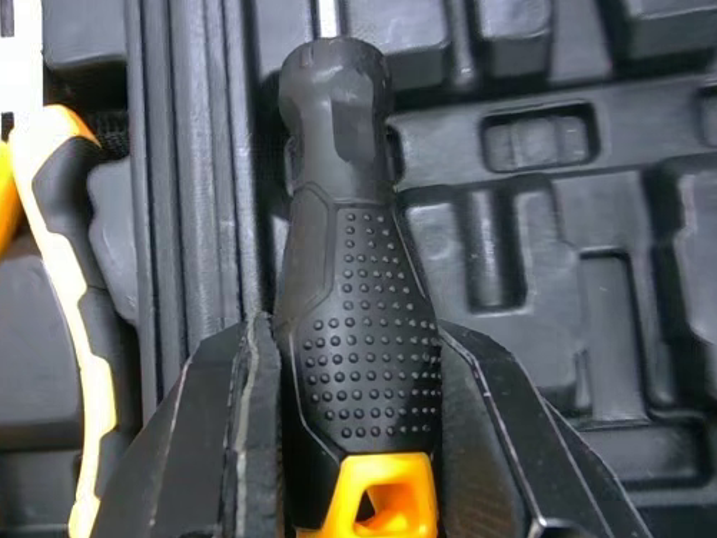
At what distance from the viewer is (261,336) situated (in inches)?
3.15

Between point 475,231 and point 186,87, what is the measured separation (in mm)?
69

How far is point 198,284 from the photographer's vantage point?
4.60 inches

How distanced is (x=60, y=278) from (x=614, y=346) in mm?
116

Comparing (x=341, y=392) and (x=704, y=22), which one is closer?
(x=341, y=392)

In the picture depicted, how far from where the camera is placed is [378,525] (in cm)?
7.8

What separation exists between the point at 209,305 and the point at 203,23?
2.47 inches

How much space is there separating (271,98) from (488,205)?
0.052 meters

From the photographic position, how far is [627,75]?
0.122 m

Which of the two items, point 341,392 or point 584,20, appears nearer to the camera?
point 341,392

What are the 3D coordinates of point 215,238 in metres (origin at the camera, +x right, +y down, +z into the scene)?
(-0.031, -0.007, 0.119)

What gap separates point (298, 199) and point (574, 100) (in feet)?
0.219

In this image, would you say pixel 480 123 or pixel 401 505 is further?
pixel 480 123

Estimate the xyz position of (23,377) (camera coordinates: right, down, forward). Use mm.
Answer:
(-77, 25, 123)

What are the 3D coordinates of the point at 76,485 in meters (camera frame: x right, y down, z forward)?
(-0.064, 0.049, 0.121)

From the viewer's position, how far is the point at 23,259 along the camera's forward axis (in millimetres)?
128

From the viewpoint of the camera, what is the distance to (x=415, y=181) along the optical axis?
0.406 feet

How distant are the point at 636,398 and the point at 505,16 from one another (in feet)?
0.271

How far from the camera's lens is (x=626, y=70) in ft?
0.397

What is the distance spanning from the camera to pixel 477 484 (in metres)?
0.066

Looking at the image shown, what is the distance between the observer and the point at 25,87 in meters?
0.130
